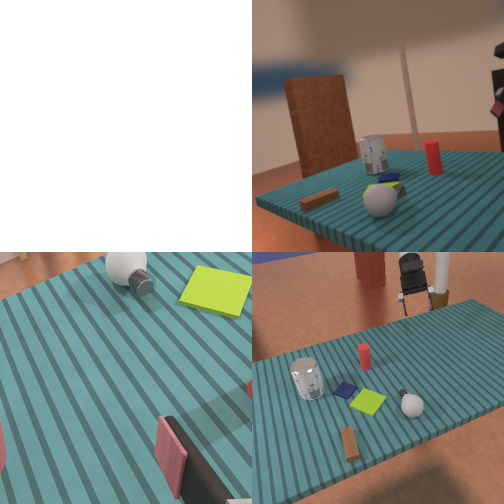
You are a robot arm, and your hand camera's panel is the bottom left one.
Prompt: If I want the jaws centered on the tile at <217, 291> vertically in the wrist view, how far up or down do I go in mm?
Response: 63 mm up.

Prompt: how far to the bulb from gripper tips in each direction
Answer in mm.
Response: It's 68 mm right, 88 mm up and 257 mm forward.

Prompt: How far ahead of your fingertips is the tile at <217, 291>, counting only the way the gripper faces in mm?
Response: 251 mm more.

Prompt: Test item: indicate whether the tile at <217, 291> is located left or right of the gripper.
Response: From what I can see, right.

